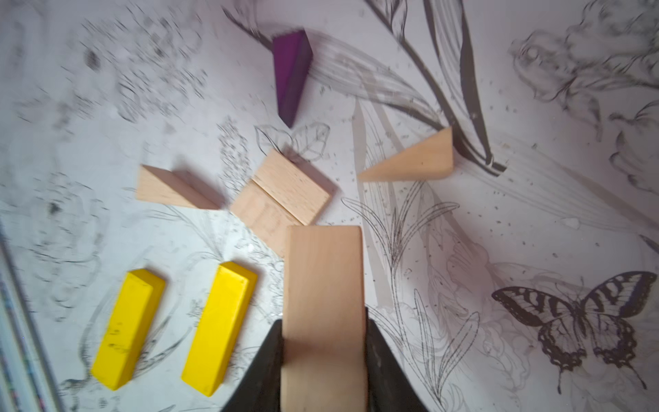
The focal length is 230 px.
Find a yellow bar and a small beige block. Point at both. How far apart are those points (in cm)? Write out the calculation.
Yellow bar: at (234, 282), depth ≈ 18.1 cm
Small beige block: at (262, 213), depth ≈ 18.2 cm
Gap in the image plane ≈ 5.4 cm
Depth gap = 18.2 - 18.1 = 0.1 cm
Total distance = √(gap in the image plane² + depth gap²) = √(5.4² + 0.1²) = 5.4 cm
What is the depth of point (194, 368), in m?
0.182
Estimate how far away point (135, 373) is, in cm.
20.9
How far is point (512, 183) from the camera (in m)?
0.163
